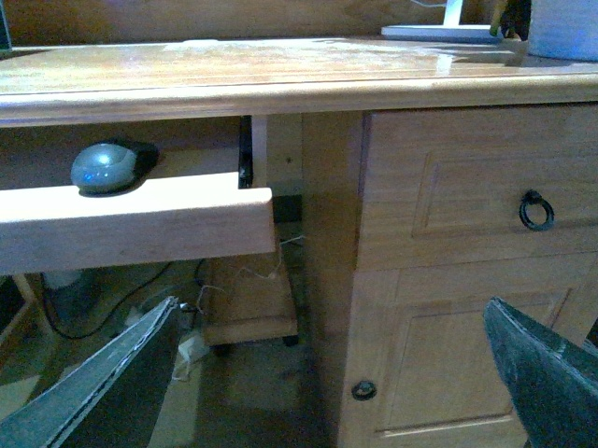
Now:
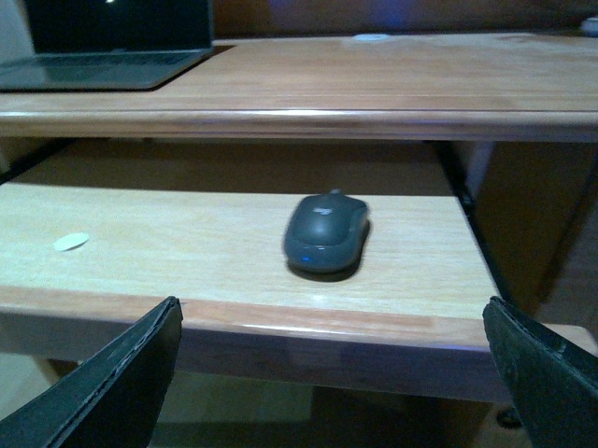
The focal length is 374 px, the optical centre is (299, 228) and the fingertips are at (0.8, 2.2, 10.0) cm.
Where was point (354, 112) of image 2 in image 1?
[111, 92]
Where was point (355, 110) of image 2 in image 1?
[112, 91]
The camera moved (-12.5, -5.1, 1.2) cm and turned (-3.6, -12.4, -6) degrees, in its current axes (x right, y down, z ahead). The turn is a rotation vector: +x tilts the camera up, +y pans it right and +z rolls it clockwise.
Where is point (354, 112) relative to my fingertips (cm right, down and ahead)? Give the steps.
Same point in image 1: (111, 92)
Lens distortion: small
With the camera's turn undone = (111, 92) rotated by (3.6, 12.4, 6) degrees = (215, 62)
Disparity in x = 215 - 354 = -139 px
Pixels from centre = 215 - 299 = -84 px
Depth = (focal length × move right - pixels from centre × move ahead) / disparity = (374 × (-12.5) - (-84) × 1.2) / (-139) = (-4675 - (-100.8)) / (-139) = -4574.2 / (-139) = 32.9 cm
Right of the camera = (x - centre x) × depth / focal length = (354 - 299) × 32.9 / 374 = 4.8 cm
Down from the camera = (y - centre y) × depth / focal length = (112 - 228) × 32.9 / 374 = -10.2 cm
Offset = (right, down, depth) - fingertips = (4.8, -10.2, 32.9) - (0.8, 2.2, 10.0) = (4.0, -12.4, 22.9) cm
Between the fingers? no
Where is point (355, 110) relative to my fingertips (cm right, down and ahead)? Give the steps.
Same point in image 1: (112, 91)
Lens distortion: small
With the camera's turn undone = (112, 91) rotated by (3.6, 12.4, 6) degrees = (216, 61)
Disparity in x = 216 - 355 = -139 px
Pixels from centre = 216 - 299 = -83 px
Depth = (focal length × move right - pixels from centre × move ahead) / disparity = (374 × (-12.5) - (-83) × 1.2) / (-139) = (-4675 - (-99.6)) / (-139) = -4575.4 / (-139) = 32.9 cm
Right of the camera = (x - centre x) × depth / focal length = (355 - 299) × 32.9 / 374 = 4.9 cm
Down from the camera = (y - centre y) × depth / focal length = (110 - 228) × 32.9 / 374 = -10.4 cm
Offset = (right, down, depth) - fingertips = (4.9, -10.4, 32.9) - (0.8, 2.2, 10.0) = (4.1, -12.6, 22.9) cm
Between the fingers? no
